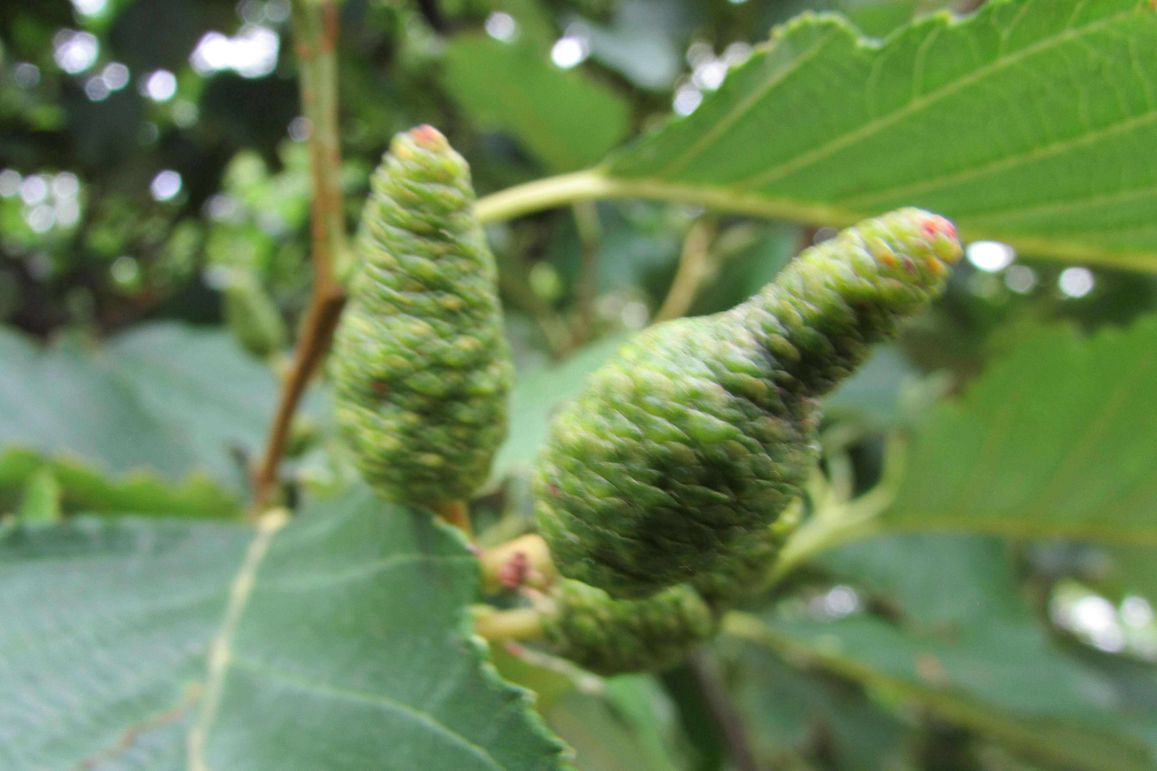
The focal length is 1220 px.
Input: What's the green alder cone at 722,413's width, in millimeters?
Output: Approximately 10 mm
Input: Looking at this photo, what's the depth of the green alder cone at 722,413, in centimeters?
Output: Approximately 5.4 cm
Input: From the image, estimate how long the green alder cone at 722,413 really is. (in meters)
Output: Approximately 0.023 m
